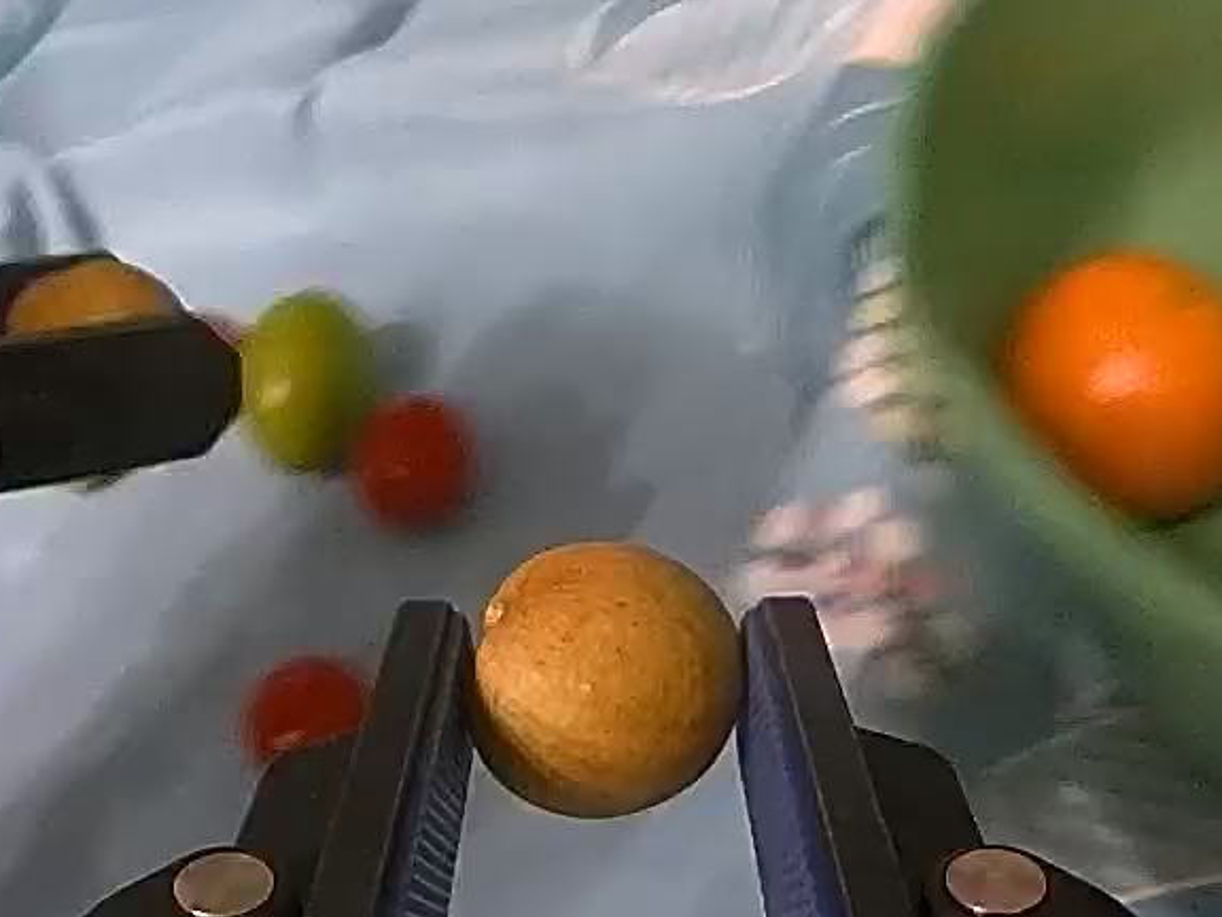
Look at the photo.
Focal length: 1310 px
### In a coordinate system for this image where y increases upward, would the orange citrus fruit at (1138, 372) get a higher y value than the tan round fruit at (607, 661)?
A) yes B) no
A

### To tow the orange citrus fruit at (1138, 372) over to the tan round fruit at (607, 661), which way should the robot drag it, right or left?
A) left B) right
A

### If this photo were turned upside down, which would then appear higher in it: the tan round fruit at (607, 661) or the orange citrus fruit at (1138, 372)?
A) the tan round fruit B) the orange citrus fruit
A

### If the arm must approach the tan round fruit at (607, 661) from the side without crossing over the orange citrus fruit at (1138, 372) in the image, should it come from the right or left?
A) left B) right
A

